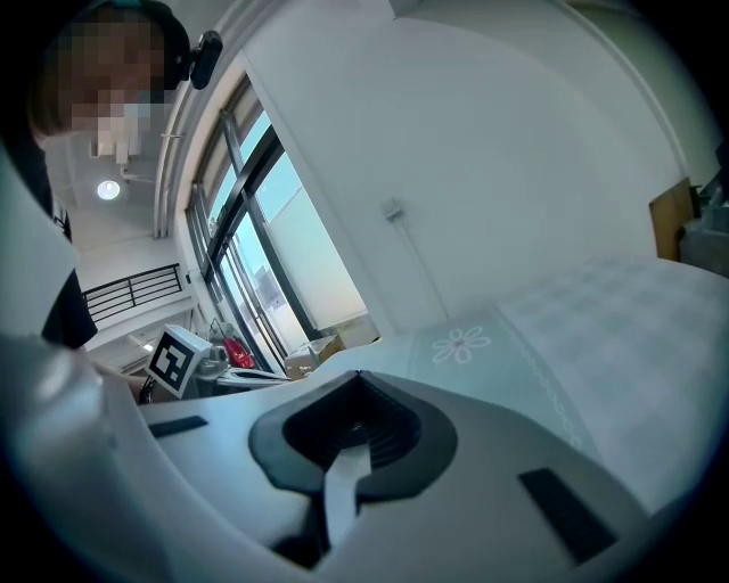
**Camera-to-pixel (352, 191) range? Tell me briefly.**
Depth: 81 cm.

**Work out how far pixel (278, 191) is from pixel (458, 362). Tell me briefly.**
Best guess: 186 cm.

**Determine whether pixel (458, 362) or pixel (273, 330) is closer to the camera. Tell me briefly.**
Pixel (458, 362).

